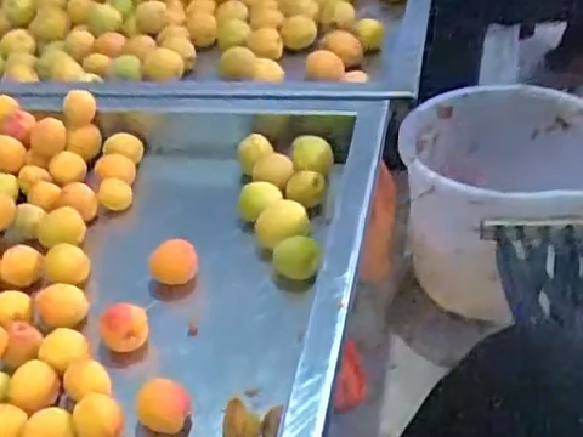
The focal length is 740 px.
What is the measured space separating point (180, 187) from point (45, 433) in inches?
13.35

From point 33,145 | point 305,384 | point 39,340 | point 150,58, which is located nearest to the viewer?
point 305,384

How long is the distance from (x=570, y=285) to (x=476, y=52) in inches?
24.17

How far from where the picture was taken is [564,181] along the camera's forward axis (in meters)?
1.042

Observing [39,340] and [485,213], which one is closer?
[39,340]

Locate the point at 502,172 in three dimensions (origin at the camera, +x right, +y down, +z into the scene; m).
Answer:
(0.278, -0.060, 1.065)

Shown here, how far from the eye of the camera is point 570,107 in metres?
1.047

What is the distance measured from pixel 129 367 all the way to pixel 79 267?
0.128 m

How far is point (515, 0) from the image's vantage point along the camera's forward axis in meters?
1.241

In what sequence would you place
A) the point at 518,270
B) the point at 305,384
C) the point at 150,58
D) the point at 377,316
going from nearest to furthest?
the point at 305,384, the point at 518,270, the point at 150,58, the point at 377,316

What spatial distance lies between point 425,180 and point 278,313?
412 mm

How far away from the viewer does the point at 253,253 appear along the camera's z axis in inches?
25.70

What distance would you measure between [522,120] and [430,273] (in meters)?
0.242

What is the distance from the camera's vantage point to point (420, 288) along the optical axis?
3.742ft

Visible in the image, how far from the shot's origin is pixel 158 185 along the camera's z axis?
75.7 centimetres

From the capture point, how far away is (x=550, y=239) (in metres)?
0.853

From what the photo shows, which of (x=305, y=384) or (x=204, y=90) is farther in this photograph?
(x=204, y=90)

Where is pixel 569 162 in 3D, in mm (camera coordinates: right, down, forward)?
(355, -72, 1042)

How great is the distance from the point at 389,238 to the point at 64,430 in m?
0.735

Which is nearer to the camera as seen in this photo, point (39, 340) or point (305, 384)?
point (305, 384)

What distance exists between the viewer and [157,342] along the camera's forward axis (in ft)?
1.908

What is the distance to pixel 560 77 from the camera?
1.371 meters

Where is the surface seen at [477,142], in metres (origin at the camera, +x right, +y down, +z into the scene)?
(0.251, -0.104, 1.087)
